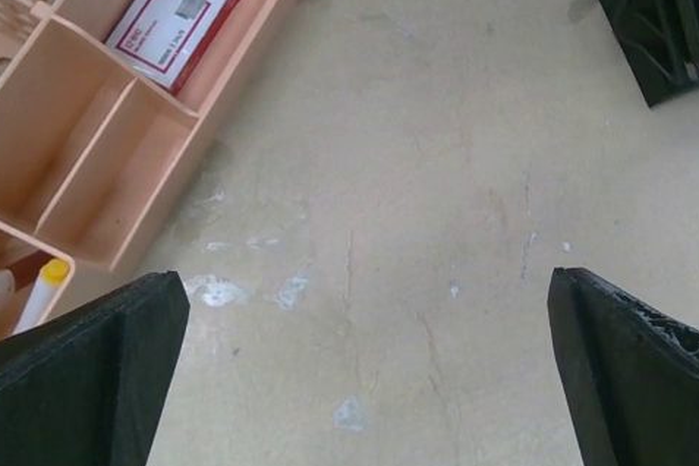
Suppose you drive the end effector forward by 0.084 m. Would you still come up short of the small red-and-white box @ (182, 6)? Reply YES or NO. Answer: YES
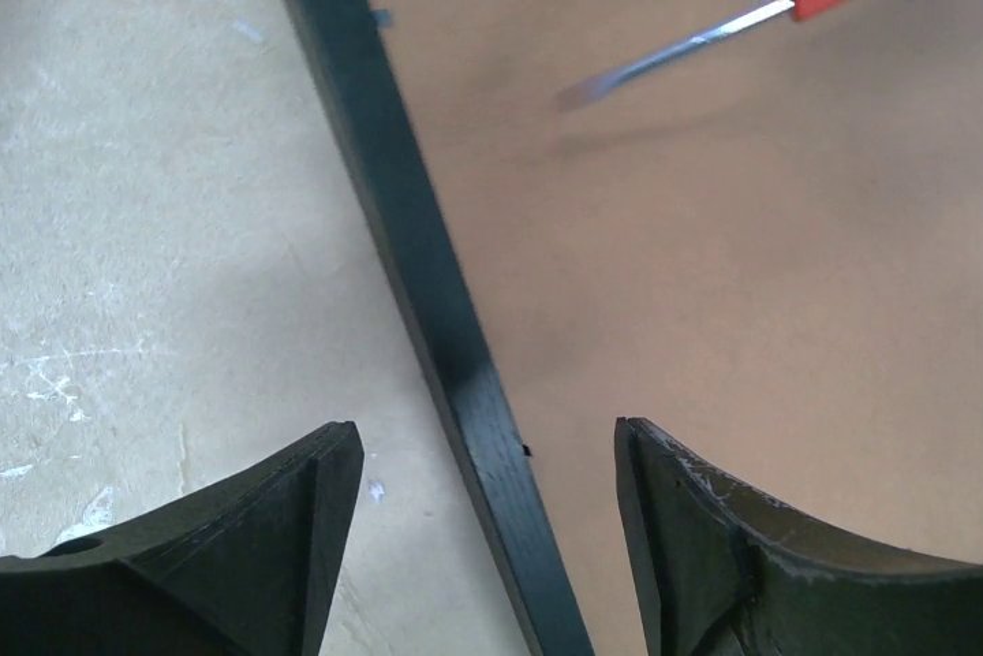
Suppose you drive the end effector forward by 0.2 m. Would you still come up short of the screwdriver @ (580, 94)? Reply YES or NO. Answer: NO
